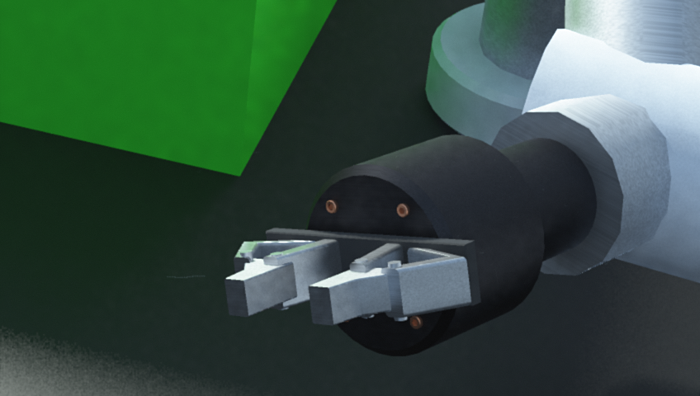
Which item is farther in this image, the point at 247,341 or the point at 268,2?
the point at 268,2

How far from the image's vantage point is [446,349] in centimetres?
97.1

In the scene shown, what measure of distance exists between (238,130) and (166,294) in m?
0.111

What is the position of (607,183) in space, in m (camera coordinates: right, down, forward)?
(0.103, -0.006, 0.854)

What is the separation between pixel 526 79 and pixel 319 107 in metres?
0.111

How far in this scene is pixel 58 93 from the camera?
1071mm

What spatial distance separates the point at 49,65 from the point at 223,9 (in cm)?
10.1

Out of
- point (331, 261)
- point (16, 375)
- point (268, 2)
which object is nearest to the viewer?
point (331, 261)

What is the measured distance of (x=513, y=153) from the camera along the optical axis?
843mm

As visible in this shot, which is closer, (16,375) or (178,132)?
(16,375)

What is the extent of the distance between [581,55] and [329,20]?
0.333m

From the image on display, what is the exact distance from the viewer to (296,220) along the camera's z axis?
1044 mm

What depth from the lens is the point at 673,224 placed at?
0.883 m

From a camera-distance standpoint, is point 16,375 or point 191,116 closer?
point 16,375

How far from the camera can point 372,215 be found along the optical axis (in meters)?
0.784

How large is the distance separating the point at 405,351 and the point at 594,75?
171 mm

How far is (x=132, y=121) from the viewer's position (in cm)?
106.9

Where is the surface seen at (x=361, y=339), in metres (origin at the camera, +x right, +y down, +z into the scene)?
(0.004, 0.053, 0.802)

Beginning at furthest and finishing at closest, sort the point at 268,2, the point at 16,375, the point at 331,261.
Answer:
the point at 268,2
the point at 16,375
the point at 331,261

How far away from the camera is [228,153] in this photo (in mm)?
1065

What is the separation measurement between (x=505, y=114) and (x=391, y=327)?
328mm

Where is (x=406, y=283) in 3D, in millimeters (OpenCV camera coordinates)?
(20, 29, 739)

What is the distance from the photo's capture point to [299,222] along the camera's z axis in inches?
41.05
